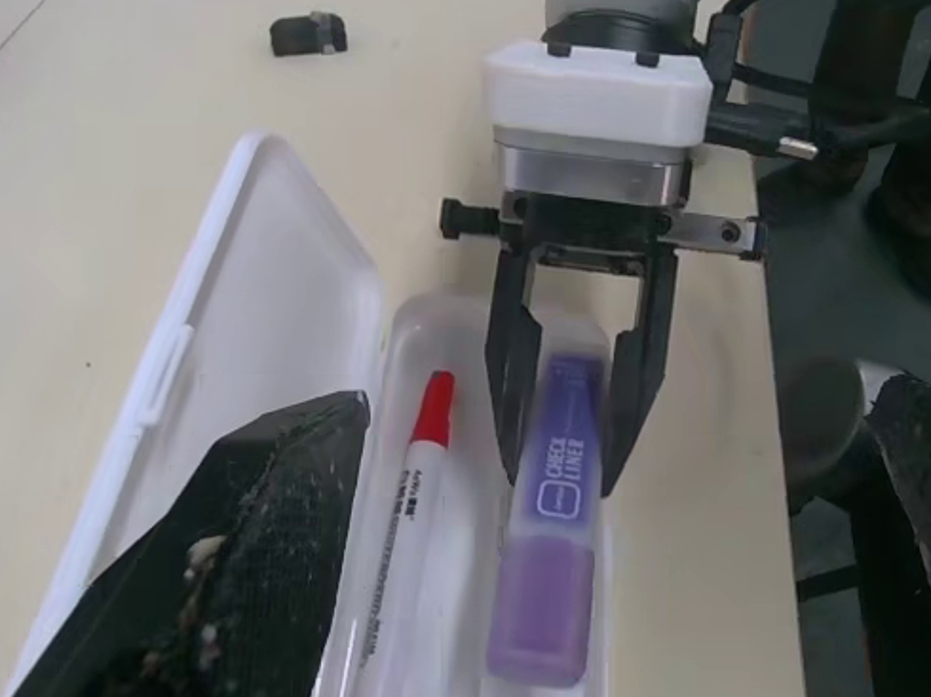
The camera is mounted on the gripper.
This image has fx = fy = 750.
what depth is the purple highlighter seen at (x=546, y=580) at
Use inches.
About 9.1 in.

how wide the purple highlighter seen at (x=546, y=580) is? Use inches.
Something like 1.1 in.

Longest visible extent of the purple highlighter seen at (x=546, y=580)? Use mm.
106 mm or so.

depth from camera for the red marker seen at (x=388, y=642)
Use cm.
About 23.1 cm.

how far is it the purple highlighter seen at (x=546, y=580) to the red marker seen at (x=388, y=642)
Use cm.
Approximately 5.3 cm.

